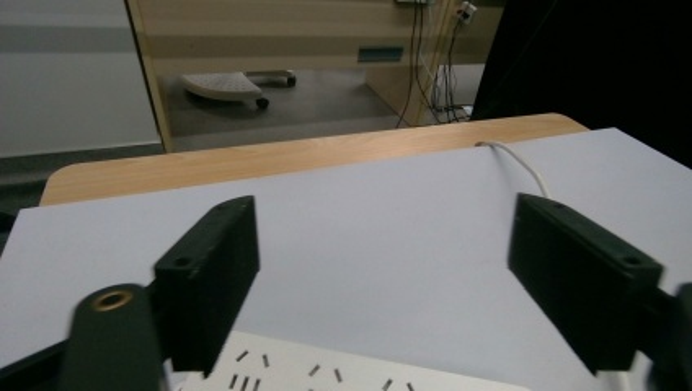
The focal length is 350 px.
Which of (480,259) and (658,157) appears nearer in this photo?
(480,259)

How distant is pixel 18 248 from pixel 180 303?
0.309 m

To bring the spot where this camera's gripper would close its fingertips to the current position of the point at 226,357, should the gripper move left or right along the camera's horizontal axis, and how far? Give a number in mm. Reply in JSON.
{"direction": "left", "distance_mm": 78}

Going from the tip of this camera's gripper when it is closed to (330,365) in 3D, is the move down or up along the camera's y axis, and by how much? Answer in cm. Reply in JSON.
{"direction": "down", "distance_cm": 9.2}

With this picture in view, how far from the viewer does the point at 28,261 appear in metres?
0.267

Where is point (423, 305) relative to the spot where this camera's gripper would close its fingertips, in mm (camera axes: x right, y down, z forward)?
(52, 81, 166)

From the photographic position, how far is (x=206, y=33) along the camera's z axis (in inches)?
47.72

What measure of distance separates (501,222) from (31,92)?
1.412 metres

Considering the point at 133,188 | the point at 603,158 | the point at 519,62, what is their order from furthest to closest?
the point at 519,62
the point at 603,158
the point at 133,188

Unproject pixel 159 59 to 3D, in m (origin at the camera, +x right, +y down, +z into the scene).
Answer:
(-0.639, -0.468, 1.210)

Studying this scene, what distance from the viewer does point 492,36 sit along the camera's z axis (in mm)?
1617

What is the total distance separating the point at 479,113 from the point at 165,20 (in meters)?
1.298

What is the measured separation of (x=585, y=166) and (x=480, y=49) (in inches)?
53.56

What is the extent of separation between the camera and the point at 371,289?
0.938 ft

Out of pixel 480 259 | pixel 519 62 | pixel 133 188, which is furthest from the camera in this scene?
pixel 519 62

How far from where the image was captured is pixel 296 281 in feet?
0.929

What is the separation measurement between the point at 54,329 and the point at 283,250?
0.162m

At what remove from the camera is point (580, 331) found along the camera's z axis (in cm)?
7.4

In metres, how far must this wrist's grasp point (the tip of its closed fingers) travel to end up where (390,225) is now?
0.238

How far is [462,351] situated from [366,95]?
1.881 meters

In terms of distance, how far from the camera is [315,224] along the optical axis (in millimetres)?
336

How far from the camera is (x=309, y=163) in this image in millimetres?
435

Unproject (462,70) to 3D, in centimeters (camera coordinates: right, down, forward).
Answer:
(56.7, -59.6, 168.9)

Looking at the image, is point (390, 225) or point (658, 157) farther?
point (658, 157)

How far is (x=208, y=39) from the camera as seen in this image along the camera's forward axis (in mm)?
1227

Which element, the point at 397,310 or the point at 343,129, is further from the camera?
the point at 343,129

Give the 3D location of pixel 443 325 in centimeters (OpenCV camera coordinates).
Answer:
(7.5, 9.9, 26.8)
